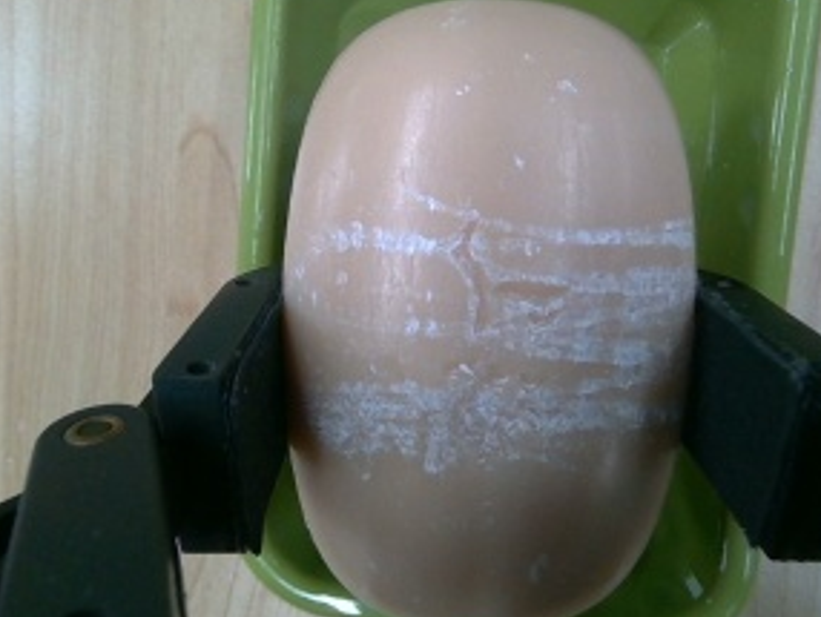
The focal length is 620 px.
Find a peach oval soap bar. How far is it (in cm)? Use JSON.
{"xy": [489, 236], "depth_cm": 7.3}
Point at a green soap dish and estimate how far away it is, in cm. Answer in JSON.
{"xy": [721, 15], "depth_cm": 10.3}
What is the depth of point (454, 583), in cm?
8.1
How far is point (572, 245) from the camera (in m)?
0.074
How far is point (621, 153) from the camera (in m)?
0.076
